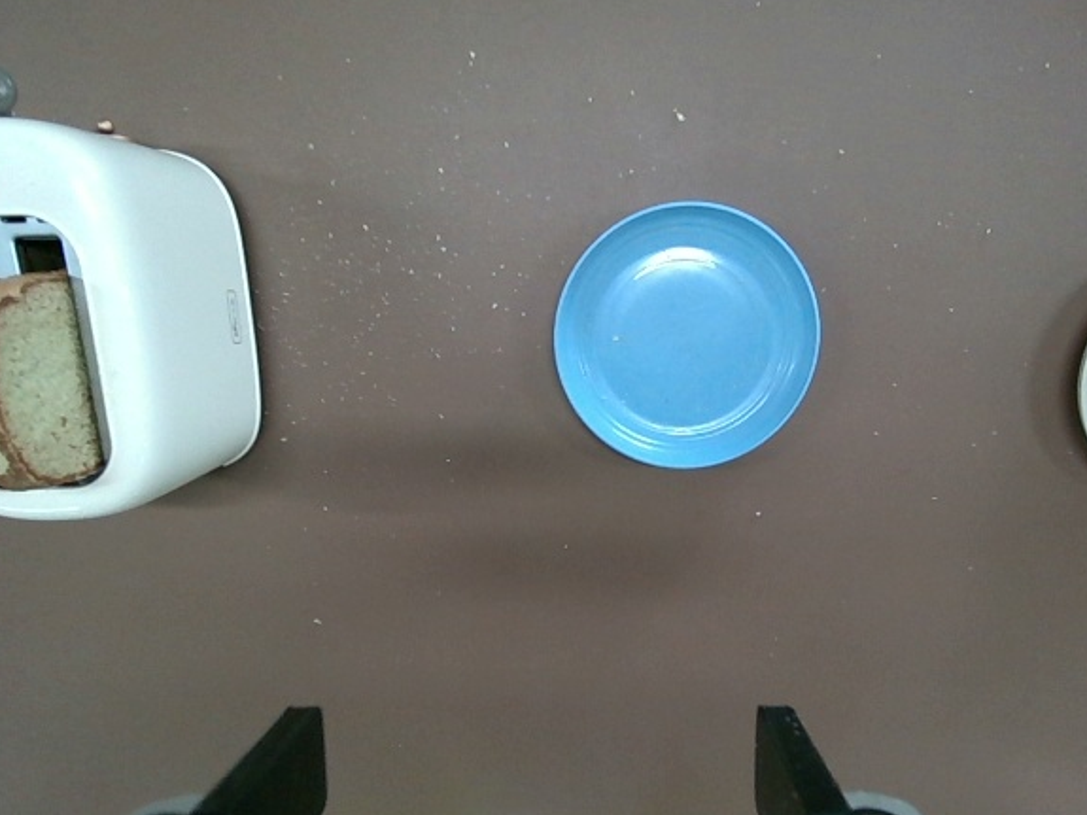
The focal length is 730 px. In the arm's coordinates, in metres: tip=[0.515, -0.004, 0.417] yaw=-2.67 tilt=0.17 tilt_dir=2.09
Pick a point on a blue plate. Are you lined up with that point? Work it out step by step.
Blue plate: pixel (689, 324)
Spot straight below the gripper: (570, 392)
Error right in the picture ~ 0.091 m
Error up in the picture ~ 0.047 m
Picture right, in the arm's axes = (cos(yaw), sin(yaw)) = (cos(-2.67), sin(-2.67)) = (-0.891, -0.454)
Picture up, in the arm's axes = (-sin(yaw), cos(yaw)) = (0.454, -0.891)
Move = error right * picture right + error up * picture up = 0.091 * (-0.891, -0.454) + 0.047 * (0.454, -0.891) = (-0.060, -0.083) m
Goal = tip + move = (0.515, -0.004) + (-0.060, -0.083) = (0.455, -0.087) m
Length of the move = sqrt((-0.060)**2 + (-0.083)**2) = 0.102 m
Lined up (within 0.02 m)? 0.102 >= 0.02, so no
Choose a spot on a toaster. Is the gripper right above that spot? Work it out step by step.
Toaster: pixel (138, 220)
Spot straight below the gripper: (570, 392)
Error right in the picture ~ -0.239 m
Error up in the picture ~ 0.125 m
Picture right, in the arm's axes = (cos(yaw), sin(yaw)) = (cos(-2.67), sin(-2.67)) = (-0.891, -0.454)
Picture up, in the arm's axes = (-sin(yaw), cos(yaw)) = (0.454, -0.891)
Move = error right * picture right + error up * picture up = -0.239 * (-0.891, -0.454) + 0.125 * (0.454, -0.891) = (0.270, -0.003) m
Goal = tip + move = (0.515, -0.004) + (0.270, -0.003) = (0.785, -0.007) m
Length of the move = sqrt(0.270**2 + (-0.003)**2) = 0.270 m
Lined up (within 0.02 m)? 0.270 >= 0.02, so no
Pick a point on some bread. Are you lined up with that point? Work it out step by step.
Bread: pixel (38, 428)
Spot straight below the gripper: (570, 392)
Error right in the picture ~ -0.267 m
Error up in the picture ~ 0.023 m (measured parallel to the ground, though from here the point appears below the landing spot)
Picture right, in the arm's axes = (cos(yaw), sin(yaw)) = (cos(-2.67), sin(-2.67)) = (-0.891, -0.454)
Picture up, in the arm's axes = (-sin(yaw), cos(yaw)) = (0.454, -0.891)
Move = error right * picture right + error up * picture up = -0.267 * (-0.891, -0.454) + 0.023 * (0.454, -0.891) = (0.248, 0.101) m
Goal = tip + move = (0.515, -0.004) + (0.248, 0.101) = (0.763, 0.097) m
Length of the move = sqrt(0.248**2 + 0.101**2) = 0.268 m
Lined up (within 0.02 m)? 0.268 >= 0.02, so no
